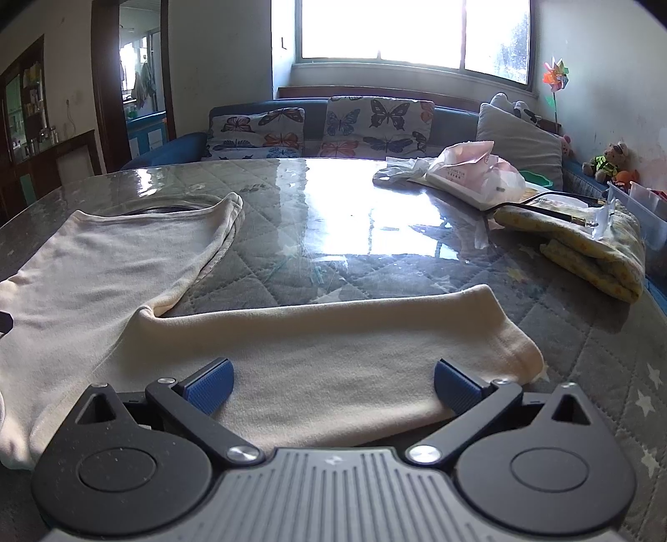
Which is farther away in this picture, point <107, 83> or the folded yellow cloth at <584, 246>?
Point <107, 83>.
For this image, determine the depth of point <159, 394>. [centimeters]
Around 7.8 cm.
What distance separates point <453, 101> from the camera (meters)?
Around 1.847 m.
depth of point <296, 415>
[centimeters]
Around 13.2 cm.
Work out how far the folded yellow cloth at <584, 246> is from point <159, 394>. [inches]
Around 12.8 in.
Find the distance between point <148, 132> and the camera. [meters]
Around 2.707 m.
